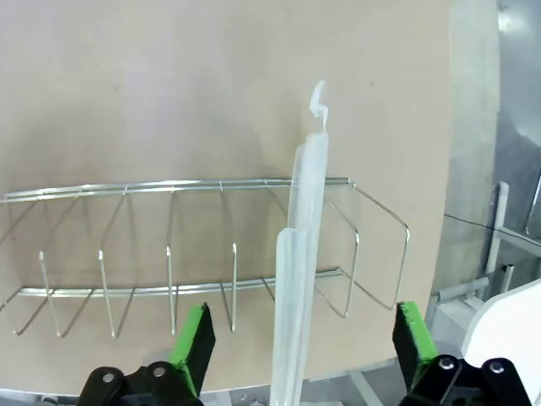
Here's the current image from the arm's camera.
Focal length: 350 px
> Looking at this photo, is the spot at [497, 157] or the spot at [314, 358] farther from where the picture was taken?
Looks like the spot at [497, 157].
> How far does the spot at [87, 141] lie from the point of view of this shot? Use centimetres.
The camera is 24.2 centimetres from the spot at [87, 141].
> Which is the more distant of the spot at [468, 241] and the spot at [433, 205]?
I think the spot at [468, 241].
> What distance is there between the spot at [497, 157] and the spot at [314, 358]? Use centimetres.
The distance is about 158.4 centimetres.
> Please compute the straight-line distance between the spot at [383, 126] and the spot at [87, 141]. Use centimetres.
It's about 24.8 centimetres.
